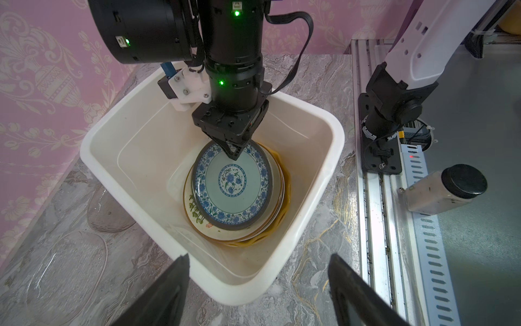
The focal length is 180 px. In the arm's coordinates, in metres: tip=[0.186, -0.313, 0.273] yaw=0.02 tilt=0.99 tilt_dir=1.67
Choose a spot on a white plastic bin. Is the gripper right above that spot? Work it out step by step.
White plastic bin: at (142, 147)
Where the gripper would land: (270, 266)
Gap right in the picture ≈ -0.241 m
Gap up in the picture ≈ 0.188 m
Picture right, in the arm's axes = (cos(yaw), sin(yaw)) = (cos(0.02), sin(0.02)) = (1.000, 0.020)
Picture up, in the arm's axes = (-sin(yaw), cos(yaw)) = (-0.020, 1.000)
Move = gap right · picture right + gap up · picture up = -0.241 · (1.000, 0.020) + 0.188 · (-0.020, 1.000) = (-0.245, 0.183) m
Goal = tip + move = (0.186, -0.313) + (-0.245, 0.183) = (-0.059, -0.130) m
Distance to move = √((-0.245)² + 0.183²) = 0.306 m
Lined up (within 0.02 m)? 0.306 ≥ 0.02, so no
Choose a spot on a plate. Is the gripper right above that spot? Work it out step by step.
Plate: at (232, 186)
Where the gripper would land: (270, 266)
Gap right in the picture ≈ -0.075 m
Gap up in the picture ≈ 0.125 m
Picture right, in the arm's axes = (cos(yaw), sin(yaw)) = (cos(0.02), sin(0.02)) = (1.000, 0.020)
Picture up, in the arm's axes = (-sin(yaw), cos(yaw)) = (-0.020, 1.000)
Move = gap right · picture right + gap up · picture up = -0.075 · (1.000, 0.020) + 0.125 · (-0.020, 1.000) = (-0.077, 0.123) m
Goal = tip + move = (0.186, -0.313) + (-0.077, 0.123) = (0.109, -0.190) m
Distance to move = √((-0.077)² + 0.123²) = 0.145 m
Lined up (within 0.02 m)? 0.145 ≥ 0.02, so no
